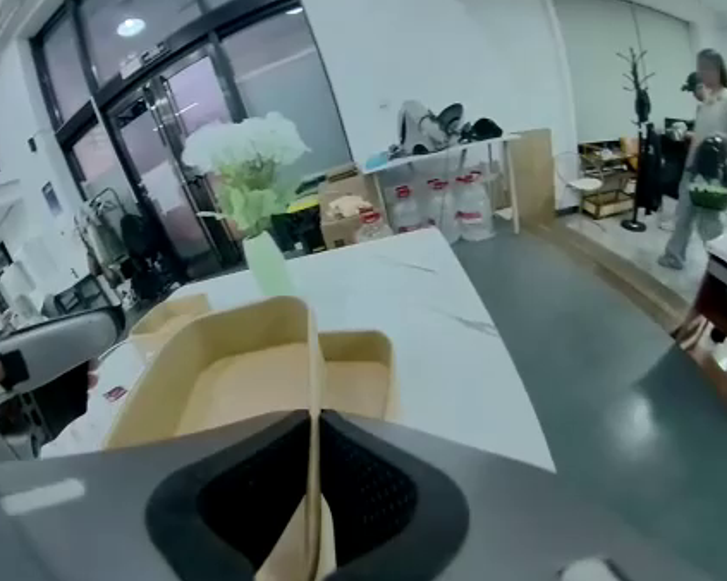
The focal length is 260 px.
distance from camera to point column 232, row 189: 28 cm
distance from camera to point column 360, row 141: 218 cm
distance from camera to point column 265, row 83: 203 cm
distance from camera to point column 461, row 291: 34 cm
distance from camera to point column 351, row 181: 205 cm
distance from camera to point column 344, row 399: 22 cm
